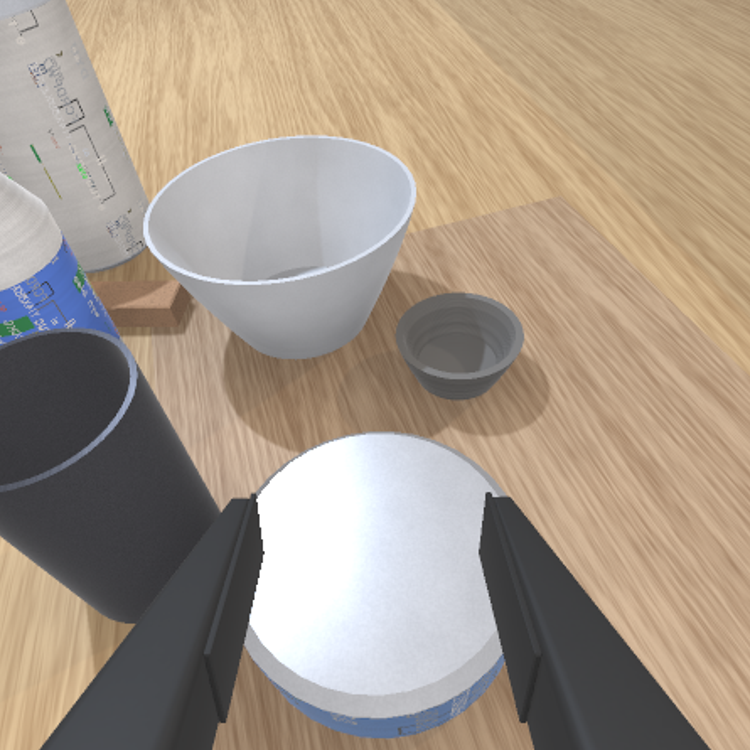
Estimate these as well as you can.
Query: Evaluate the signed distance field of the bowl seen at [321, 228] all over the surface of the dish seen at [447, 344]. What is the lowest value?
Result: 14 mm
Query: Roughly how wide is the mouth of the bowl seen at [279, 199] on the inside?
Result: 107 mm
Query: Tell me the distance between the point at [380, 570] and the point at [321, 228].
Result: 190 mm
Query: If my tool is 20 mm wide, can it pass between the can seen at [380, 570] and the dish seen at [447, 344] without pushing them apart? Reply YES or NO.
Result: YES
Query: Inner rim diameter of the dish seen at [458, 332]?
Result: 45 mm
